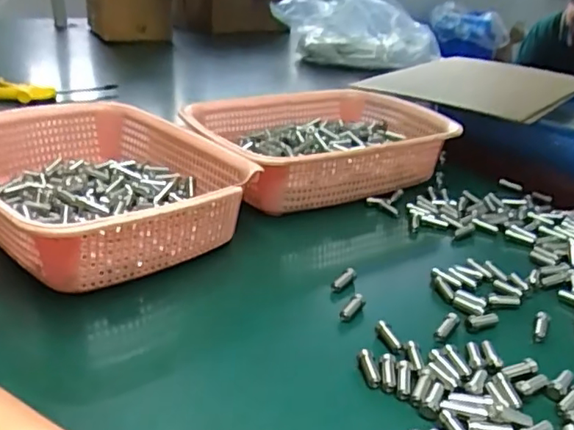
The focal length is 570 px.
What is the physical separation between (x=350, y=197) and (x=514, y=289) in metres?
0.20

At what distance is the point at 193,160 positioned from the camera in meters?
0.58

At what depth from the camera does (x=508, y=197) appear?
0.66m

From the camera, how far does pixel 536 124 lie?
0.70m

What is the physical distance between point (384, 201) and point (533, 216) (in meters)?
0.16

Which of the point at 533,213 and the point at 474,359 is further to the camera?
the point at 533,213

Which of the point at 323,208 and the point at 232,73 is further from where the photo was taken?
the point at 232,73

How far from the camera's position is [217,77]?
1400 mm

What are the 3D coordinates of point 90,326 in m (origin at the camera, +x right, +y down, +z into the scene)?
(-0.152, 0.086, 0.441)

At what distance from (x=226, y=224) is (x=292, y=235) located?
0.368ft

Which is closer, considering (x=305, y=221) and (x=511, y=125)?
(x=305, y=221)

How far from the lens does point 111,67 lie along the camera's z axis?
1.43 metres

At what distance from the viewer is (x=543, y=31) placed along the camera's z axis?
2.44m

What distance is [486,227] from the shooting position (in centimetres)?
58.4

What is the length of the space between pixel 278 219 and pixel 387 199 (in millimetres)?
129

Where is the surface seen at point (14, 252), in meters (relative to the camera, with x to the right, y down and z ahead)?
(-0.217, 0.029, 0.454)

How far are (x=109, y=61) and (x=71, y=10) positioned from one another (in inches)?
14.24

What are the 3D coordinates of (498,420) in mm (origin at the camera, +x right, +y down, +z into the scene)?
(124, 120, 335)

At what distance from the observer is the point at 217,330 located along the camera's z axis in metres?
0.47

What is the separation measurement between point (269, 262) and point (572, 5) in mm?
2311

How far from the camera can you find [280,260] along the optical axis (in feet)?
1.86

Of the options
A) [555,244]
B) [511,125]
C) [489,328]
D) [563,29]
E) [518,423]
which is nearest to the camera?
[518,423]

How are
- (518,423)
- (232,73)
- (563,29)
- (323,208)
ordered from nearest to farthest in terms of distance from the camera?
1. (518,423)
2. (323,208)
3. (232,73)
4. (563,29)
